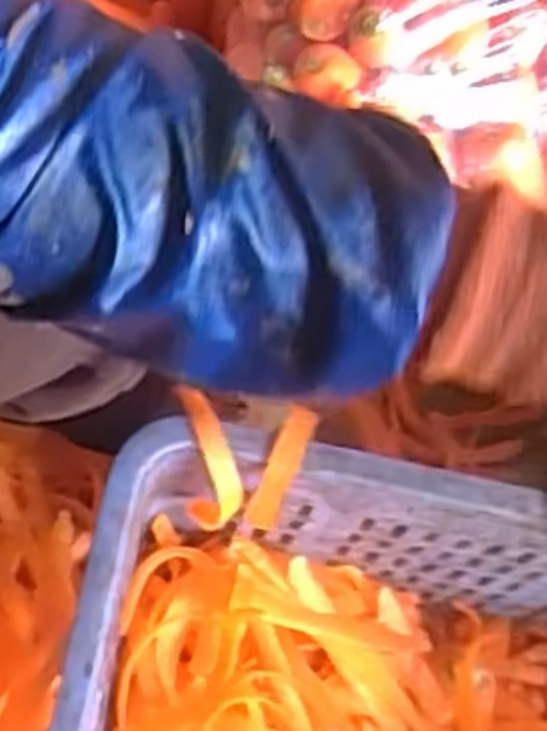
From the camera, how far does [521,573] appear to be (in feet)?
2.122

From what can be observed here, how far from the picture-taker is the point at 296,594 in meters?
0.680

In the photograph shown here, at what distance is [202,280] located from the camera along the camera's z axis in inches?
12.07

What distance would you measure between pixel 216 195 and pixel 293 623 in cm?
43.3

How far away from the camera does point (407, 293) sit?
11.78 inches

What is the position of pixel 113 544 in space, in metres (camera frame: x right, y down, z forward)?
(-0.080, 0.086, 0.522)

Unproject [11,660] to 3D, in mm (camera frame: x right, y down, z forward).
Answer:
(-133, 146, 540)

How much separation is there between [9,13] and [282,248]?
107mm

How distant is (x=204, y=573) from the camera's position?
25.67 inches

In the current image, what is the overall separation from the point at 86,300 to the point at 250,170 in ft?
0.220

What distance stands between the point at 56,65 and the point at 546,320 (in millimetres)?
160

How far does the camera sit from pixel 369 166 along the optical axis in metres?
0.300

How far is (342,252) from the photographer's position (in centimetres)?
29.8

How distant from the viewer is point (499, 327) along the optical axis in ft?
1.018

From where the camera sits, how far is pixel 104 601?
1.675 feet

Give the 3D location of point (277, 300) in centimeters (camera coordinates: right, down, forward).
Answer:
(0.1, -2.0, 31.2)
